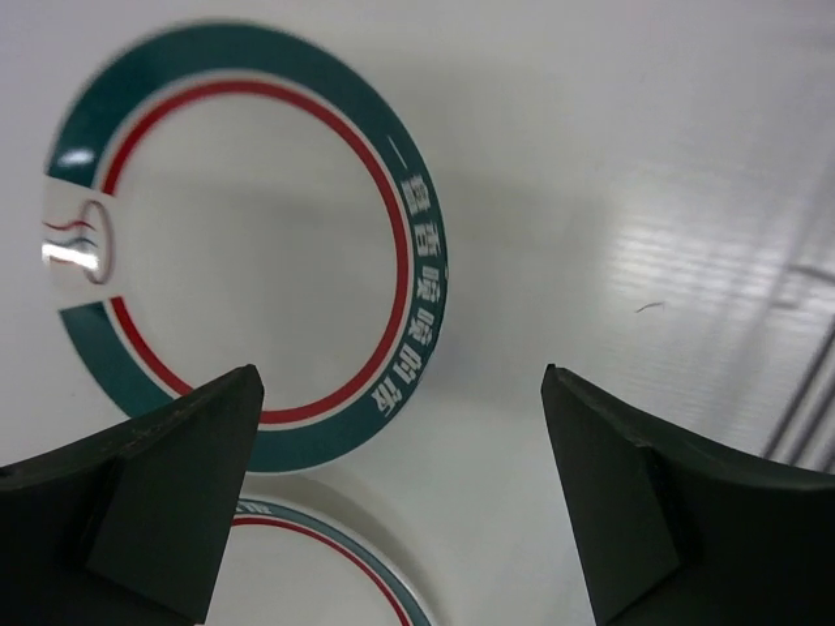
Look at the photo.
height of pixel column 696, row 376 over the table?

Approx. 0.0 cm

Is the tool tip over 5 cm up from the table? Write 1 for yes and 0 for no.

1

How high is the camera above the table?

Approx. 21.7 cm

